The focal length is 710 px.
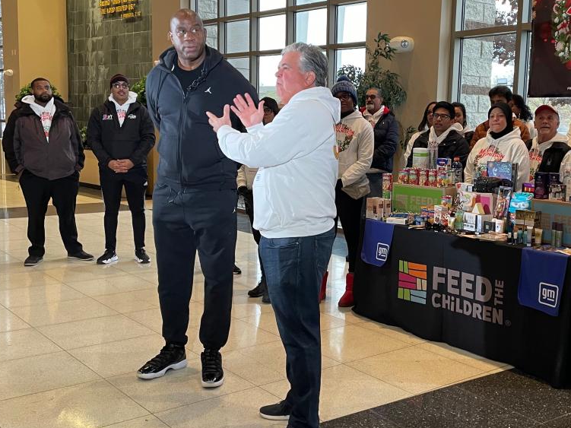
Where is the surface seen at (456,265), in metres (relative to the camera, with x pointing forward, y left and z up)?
(3.98, -0.97, -0.29)

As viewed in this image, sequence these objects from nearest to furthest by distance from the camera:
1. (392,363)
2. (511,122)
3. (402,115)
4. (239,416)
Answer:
(239,416), (392,363), (511,122), (402,115)

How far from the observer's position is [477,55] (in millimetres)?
7496

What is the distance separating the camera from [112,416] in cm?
317

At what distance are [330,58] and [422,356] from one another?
6119 millimetres

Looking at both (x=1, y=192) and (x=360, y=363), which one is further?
(x=1, y=192)

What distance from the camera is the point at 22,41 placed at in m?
15.1

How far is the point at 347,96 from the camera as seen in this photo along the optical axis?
195 inches

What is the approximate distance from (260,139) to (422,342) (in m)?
2.18

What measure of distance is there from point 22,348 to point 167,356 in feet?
3.18

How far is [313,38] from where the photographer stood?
9.70 m

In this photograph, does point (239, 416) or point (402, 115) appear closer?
point (239, 416)

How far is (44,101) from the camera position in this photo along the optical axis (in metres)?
6.44

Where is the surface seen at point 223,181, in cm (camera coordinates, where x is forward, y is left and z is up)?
(342, 29, 16)

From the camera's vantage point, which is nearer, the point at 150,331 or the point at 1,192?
the point at 150,331

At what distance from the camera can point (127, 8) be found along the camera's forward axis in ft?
45.3

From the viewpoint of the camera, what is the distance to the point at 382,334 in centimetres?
437

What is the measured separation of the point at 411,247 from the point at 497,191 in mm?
627

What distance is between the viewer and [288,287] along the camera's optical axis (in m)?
2.64

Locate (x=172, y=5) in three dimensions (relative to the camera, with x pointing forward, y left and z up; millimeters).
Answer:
(11917, 1843, 3445)

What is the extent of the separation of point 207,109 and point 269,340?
1557 millimetres

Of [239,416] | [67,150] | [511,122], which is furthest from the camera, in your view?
[67,150]

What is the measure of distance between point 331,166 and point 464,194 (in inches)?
64.0
